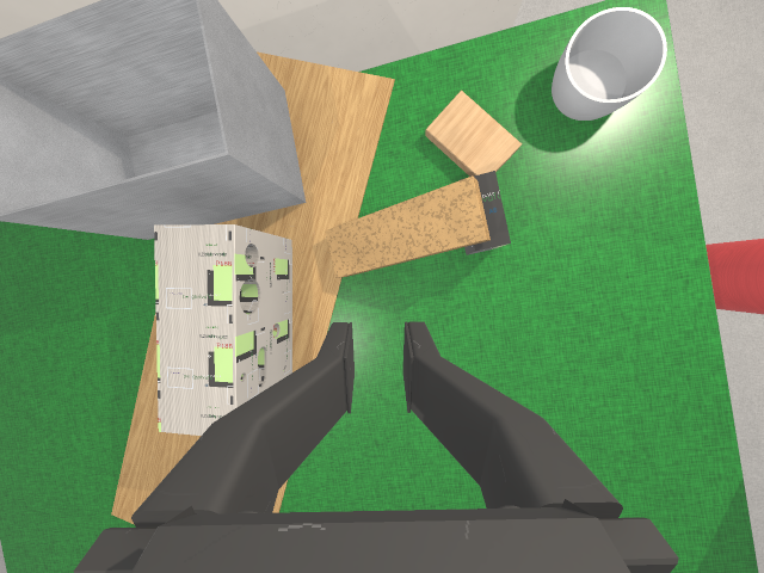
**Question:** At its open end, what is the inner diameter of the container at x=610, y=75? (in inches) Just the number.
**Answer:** 2.9

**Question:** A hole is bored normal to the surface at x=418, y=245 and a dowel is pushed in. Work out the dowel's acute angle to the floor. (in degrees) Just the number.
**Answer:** 68

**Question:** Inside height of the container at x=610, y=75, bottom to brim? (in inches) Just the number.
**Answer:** 1.5

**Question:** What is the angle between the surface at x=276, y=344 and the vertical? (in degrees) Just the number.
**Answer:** 0

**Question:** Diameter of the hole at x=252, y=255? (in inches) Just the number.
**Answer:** 0.8

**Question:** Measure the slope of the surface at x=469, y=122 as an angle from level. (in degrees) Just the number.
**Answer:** 0

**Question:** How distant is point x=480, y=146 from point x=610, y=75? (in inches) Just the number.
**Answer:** 5.6

